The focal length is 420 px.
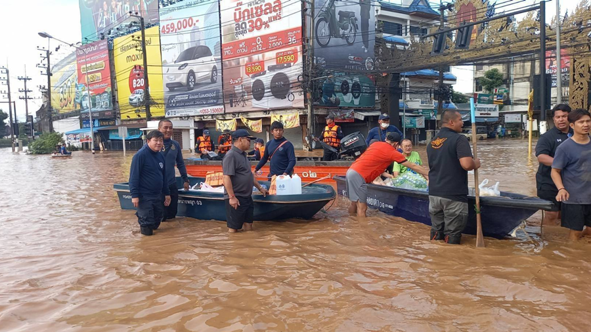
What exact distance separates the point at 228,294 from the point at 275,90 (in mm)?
24553

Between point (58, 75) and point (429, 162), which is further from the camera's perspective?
point (58, 75)

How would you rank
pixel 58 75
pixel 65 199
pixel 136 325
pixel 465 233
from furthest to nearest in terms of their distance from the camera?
pixel 58 75 > pixel 65 199 > pixel 465 233 > pixel 136 325

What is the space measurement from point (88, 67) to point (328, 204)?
4367 centimetres

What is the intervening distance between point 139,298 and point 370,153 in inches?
164

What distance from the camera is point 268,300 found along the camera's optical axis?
3834 mm

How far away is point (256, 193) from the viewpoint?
6.79 m

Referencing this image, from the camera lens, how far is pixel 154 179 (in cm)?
638

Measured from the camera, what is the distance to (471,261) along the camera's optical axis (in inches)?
183

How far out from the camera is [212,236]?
6.31 metres

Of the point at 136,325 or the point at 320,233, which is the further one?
the point at 320,233

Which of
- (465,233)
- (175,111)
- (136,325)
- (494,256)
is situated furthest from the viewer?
(175,111)

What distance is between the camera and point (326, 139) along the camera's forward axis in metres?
11.7

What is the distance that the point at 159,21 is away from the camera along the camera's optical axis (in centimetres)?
3578

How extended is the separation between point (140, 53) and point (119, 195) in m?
32.7

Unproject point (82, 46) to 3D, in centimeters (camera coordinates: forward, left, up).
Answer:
(4609, 2335, 1306)

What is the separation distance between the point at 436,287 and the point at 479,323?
31.1 inches

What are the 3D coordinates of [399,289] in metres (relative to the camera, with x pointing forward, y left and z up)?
(4.00, -0.99, -1.18)

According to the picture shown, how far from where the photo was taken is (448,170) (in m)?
4.97

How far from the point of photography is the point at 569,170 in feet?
16.2

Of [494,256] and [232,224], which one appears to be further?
[232,224]

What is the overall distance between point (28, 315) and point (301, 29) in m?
24.4

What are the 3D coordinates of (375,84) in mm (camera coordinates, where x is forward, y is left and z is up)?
(26875, -5140, 5182)
